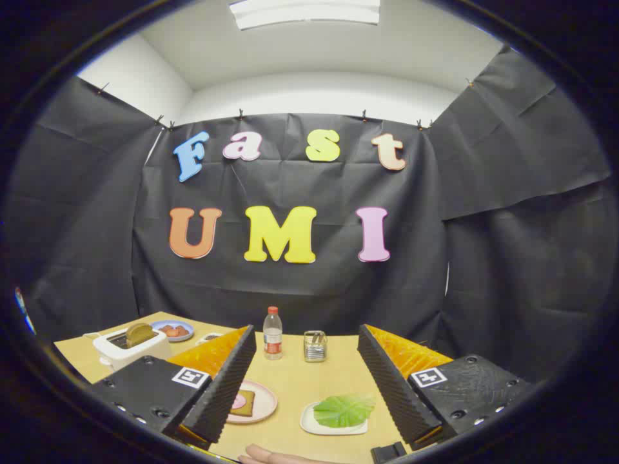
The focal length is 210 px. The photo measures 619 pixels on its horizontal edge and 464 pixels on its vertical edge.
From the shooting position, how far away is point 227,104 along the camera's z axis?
1.19 m

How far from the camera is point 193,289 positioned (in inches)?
36.31

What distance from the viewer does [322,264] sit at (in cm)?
98.6

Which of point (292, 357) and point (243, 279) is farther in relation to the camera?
point (243, 279)

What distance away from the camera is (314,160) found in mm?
1086

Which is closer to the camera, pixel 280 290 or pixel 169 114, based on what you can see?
pixel 280 290

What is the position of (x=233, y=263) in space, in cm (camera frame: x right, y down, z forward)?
(-38.0, 17.6, 97.3)

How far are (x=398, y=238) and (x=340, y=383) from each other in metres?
0.83

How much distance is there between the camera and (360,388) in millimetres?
393

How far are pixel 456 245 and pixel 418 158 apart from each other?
0.65 m

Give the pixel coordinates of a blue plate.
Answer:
(175,330)

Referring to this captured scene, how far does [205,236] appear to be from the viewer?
38.93 inches

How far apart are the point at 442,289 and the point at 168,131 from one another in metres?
2.16

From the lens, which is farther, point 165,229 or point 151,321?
point 165,229

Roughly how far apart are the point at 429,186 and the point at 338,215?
0.60 meters

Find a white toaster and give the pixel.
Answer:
(129, 347)

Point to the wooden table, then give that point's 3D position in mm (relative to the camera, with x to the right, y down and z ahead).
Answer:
[296, 380], at (-42, 488, 444)

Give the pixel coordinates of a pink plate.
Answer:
[265, 403]

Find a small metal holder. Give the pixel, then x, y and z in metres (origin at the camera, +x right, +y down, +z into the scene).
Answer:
[314, 346], at (0.015, 0.421, 0.571)

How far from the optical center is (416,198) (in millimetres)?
1043

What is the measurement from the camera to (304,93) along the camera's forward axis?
1221 millimetres

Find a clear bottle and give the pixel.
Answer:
(273, 333)

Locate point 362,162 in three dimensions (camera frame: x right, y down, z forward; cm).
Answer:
(29.7, -46.0, 109.9)
